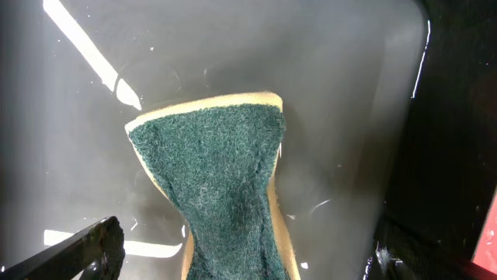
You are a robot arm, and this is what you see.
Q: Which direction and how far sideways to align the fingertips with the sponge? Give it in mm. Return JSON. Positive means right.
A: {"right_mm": -13}
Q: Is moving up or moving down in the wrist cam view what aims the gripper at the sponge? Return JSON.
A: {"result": "up"}
